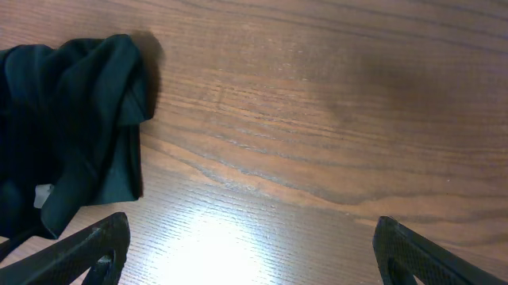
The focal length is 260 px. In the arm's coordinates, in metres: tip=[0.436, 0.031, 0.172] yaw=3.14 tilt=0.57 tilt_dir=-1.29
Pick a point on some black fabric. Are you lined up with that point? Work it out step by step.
Black fabric: pixel (73, 86)
Where the gripper would land: (283, 194)
Error right in the picture ≈ -0.235 m
Error up in the picture ≈ 0.119 m
Picture right, in the arm's axes = (cos(yaw), sin(yaw)) = (cos(3.14), sin(3.14)) = (-1.000, 0.002)
Picture up, in the arm's axes = (-sin(yaw), cos(yaw)) = (-0.002, -1.000)
Move = error right · picture right + error up · picture up = -0.235 · (-1.000, 0.002) + 0.119 · (-0.002, -1.000) = (0.235, -0.119) m
Target = tip + move = (0.436, 0.031) + (0.235, -0.119) = (0.671, -0.088) m
Distance to move = √(0.235² + (-0.119)²) = 0.263 m
Lined up (within 0.02 m)? 0.263 ≥ 0.02, so no
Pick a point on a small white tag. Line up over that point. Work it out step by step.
Small white tag: pixel (43, 189)
Where the gripper would land: (283, 194)
Error right in the picture ≈ -0.274 m
Error up in the picture ≈ 0.001 m
Picture right, in the arm's axes = (cos(yaw), sin(yaw)) = (cos(3.14), sin(3.14)) = (-1.000, 0.002)
Picture up, in the arm's axes = (-sin(yaw), cos(yaw)) = (-0.002, -1.000)
Move = error right · picture right + error up · picture up = -0.274 · (-1.000, 0.002) + 0.001 · (-0.002, -1.000) = (0.274, -0.002) m
Target = tip + move = (0.436, 0.031) + (0.274, -0.002) = (0.710, 0.029) m
Distance to move = √(0.274² + (-0.002)²) = 0.274 m
Lined up already (within 0.02 m)? 0.274 ≥ 0.02, so no
